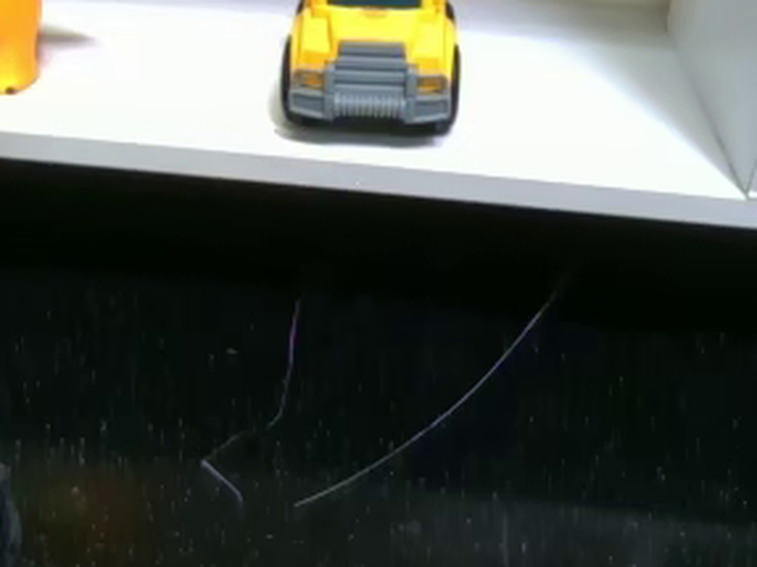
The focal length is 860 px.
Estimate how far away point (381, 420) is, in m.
0.325
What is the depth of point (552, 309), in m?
0.384
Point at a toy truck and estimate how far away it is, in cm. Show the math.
Location: (370, 72)
Edge pixels: (298, 5), (451, 14)
Size in the image = sqrt((451 - 298)**2 + (14 - 5)**2) = 153 px
True size ~ 5.3 cm
Depth = focal length * true size / size in the image = 860 * 5.3 / 153 = 29.8 cm
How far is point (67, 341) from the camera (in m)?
0.356
